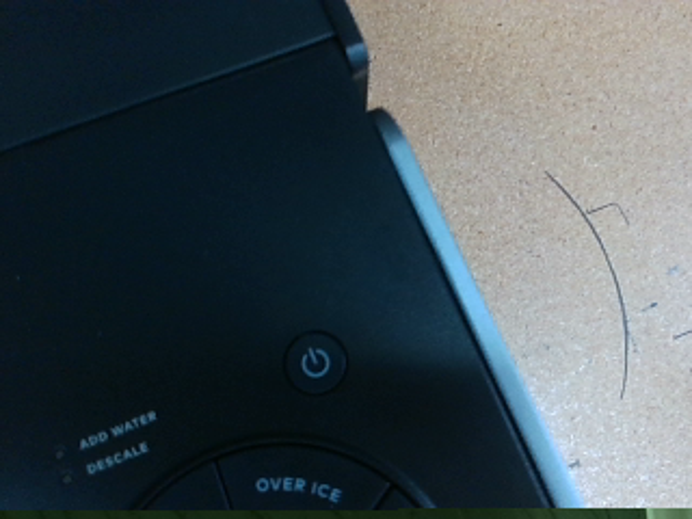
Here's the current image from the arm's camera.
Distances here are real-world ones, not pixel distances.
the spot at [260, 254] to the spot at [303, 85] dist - 4 cm
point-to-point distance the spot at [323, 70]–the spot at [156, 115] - 4 cm
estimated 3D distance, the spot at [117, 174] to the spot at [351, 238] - 5 cm
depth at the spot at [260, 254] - 13 cm
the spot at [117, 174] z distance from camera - 14 cm
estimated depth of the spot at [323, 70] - 15 cm
